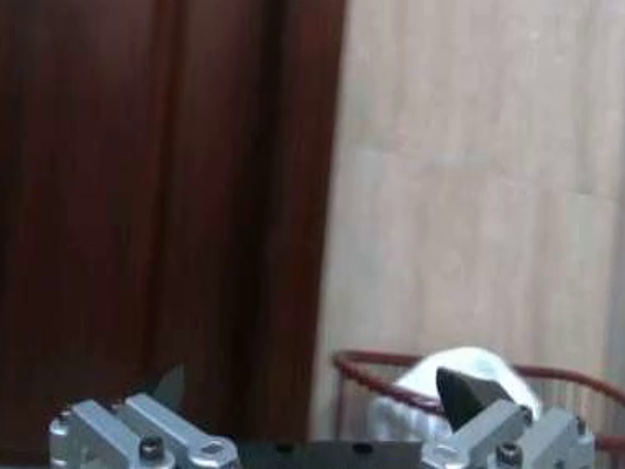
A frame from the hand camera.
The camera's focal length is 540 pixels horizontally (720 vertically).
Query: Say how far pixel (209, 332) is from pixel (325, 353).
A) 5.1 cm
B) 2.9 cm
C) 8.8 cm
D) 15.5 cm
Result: D
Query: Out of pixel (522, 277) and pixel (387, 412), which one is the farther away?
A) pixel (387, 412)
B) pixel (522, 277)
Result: B
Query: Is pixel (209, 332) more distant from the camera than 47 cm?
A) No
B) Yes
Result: B
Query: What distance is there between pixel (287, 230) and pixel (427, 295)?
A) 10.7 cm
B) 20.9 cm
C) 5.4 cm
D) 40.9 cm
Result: B
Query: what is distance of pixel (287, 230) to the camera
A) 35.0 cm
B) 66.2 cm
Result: B
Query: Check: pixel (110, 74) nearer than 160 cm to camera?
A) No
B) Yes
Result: B
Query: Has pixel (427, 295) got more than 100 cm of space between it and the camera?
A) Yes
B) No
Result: B
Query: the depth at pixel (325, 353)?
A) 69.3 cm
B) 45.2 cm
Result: A
